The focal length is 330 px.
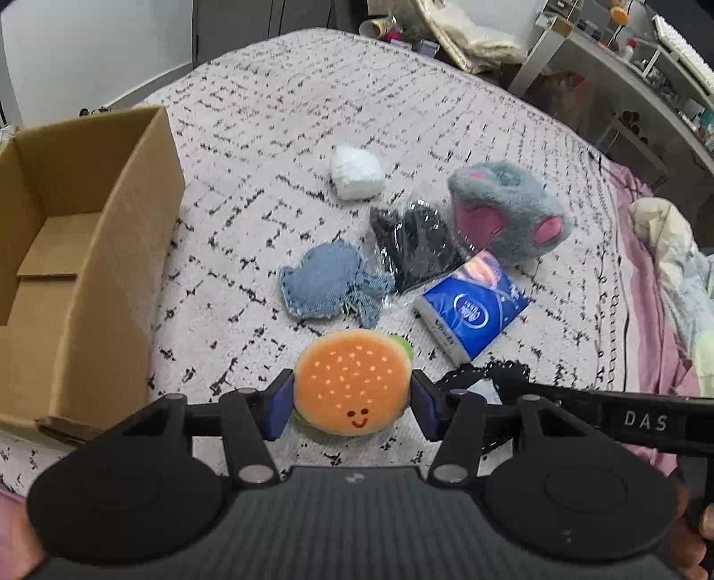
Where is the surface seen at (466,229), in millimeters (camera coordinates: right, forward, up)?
(84, 235, 51)

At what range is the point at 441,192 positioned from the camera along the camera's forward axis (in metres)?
0.290

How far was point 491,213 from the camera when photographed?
0.695 ft

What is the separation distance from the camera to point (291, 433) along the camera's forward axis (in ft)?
0.540

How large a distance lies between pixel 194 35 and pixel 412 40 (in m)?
1.139

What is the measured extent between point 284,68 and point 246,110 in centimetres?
13.8

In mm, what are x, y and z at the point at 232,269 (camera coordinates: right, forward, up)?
(-84, 218, 19)

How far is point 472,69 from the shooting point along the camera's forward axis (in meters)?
0.636

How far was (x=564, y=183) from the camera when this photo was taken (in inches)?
14.07

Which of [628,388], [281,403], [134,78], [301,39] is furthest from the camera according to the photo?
[134,78]

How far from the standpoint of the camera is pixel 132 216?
0.442 feet

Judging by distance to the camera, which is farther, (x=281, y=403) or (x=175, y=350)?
(x=175, y=350)

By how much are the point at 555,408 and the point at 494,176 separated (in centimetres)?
19.8

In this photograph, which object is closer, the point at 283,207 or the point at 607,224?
the point at 283,207

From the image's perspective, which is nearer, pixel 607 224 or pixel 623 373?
pixel 623 373

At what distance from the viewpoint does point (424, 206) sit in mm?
238

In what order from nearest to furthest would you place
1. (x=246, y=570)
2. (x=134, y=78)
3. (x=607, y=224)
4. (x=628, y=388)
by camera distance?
1. (x=246, y=570)
2. (x=628, y=388)
3. (x=607, y=224)
4. (x=134, y=78)

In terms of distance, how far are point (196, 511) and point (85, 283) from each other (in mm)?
98

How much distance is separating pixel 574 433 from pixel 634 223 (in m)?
0.521

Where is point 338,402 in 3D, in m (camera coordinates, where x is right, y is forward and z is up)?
(-0.006, 0.129, -0.042)

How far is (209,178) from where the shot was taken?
0.258m

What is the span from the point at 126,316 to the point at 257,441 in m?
0.106

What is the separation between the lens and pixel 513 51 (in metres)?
0.574
